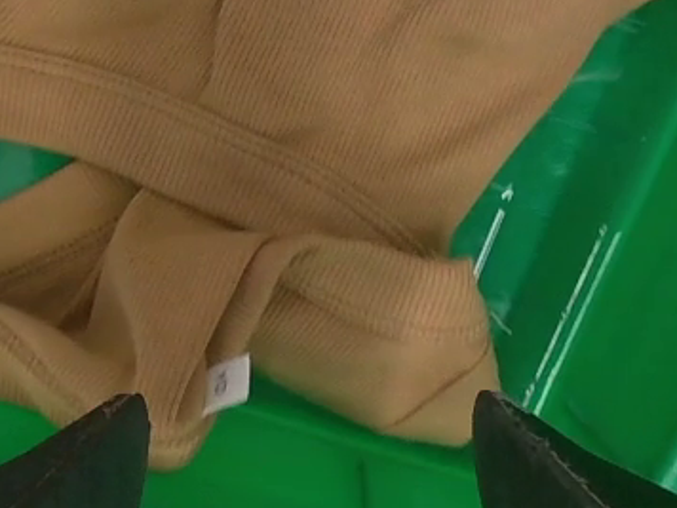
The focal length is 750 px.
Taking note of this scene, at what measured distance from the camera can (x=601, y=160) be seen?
0.673ft

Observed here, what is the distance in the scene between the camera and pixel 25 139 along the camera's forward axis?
0.19 meters

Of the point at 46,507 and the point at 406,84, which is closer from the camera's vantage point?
the point at 46,507

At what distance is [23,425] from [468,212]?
12.8 cm

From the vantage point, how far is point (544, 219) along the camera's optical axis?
20.9 centimetres

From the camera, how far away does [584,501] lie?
0.09 m

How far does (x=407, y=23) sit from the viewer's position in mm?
180

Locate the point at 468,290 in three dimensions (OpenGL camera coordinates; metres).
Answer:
(0.032, -0.009, -0.185)

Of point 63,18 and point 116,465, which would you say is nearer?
point 116,465

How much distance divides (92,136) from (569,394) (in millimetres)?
148

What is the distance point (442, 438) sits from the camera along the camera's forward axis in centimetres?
21.1

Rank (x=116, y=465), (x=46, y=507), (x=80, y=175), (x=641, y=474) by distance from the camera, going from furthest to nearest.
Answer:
(x=80, y=175) > (x=641, y=474) > (x=116, y=465) > (x=46, y=507)

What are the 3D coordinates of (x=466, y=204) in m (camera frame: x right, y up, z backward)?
(0.033, 0.013, -0.198)

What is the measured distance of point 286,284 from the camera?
18.3 cm

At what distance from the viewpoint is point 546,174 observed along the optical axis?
8.10 inches

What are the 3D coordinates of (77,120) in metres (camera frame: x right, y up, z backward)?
(-0.067, 0.034, -0.191)

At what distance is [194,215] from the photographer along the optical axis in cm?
19.4

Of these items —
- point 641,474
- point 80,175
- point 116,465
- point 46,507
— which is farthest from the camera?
point 80,175

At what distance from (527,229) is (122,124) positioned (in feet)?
0.37

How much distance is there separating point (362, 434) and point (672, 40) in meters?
0.13

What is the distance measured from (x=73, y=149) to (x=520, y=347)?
0.443 feet

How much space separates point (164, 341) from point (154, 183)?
0.05 metres
